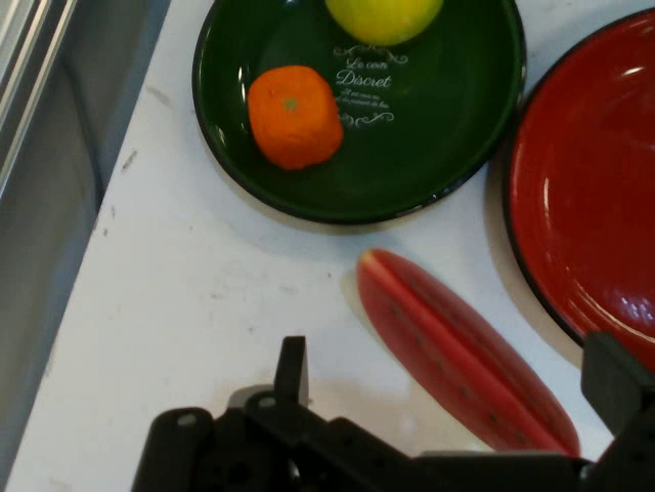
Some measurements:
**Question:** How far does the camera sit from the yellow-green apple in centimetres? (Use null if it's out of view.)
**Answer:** 39.3

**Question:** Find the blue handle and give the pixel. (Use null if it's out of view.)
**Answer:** null

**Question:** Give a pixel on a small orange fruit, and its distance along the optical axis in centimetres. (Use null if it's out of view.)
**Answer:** (x=295, y=116), 39.4 cm

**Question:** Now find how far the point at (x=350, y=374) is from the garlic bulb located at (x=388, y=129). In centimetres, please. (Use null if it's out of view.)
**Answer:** null

